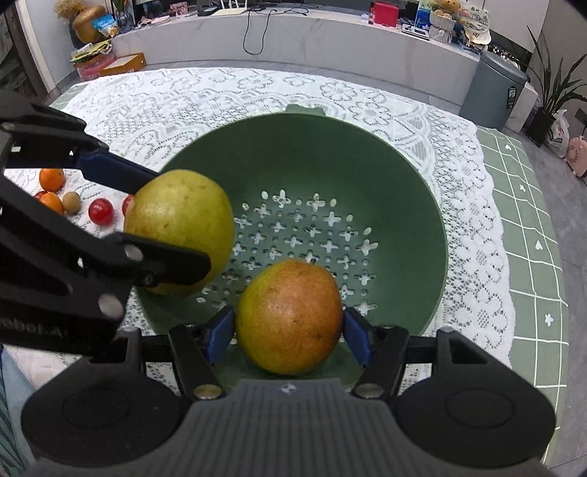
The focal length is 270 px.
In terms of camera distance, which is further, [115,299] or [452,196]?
[452,196]

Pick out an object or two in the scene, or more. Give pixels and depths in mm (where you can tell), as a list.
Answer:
- red cherry tomato [100,212]: 240 mm
- green checked mat [528,220]
- red-orange pear [290,316]: 122 mm
- brown kiwi-like fruit [72,202]: 256 mm
- white lace tablecloth [183,95]
- yellow-green pear [180,228]: 119 mm

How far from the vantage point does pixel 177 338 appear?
82mm

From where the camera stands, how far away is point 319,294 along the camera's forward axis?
13.0 centimetres

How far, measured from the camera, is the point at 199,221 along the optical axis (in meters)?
0.124

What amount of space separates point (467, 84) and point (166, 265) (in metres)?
1.584

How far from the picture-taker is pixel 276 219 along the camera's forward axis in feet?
0.828

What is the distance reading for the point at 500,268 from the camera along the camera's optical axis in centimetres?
22.6

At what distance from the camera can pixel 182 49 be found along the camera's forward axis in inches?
52.57

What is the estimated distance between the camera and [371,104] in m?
0.364

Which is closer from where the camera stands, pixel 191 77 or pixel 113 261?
pixel 113 261

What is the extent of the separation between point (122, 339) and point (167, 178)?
0.084 metres

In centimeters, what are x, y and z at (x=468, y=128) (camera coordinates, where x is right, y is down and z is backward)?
(29.2, -19.4, -34.7)

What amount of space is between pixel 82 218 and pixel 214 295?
0.695 ft

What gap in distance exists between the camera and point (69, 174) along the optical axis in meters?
0.306

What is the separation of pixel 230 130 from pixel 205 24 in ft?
5.247

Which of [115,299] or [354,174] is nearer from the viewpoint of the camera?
[115,299]

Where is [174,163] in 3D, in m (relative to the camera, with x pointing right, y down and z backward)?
(-0.085, -0.062, -0.186)
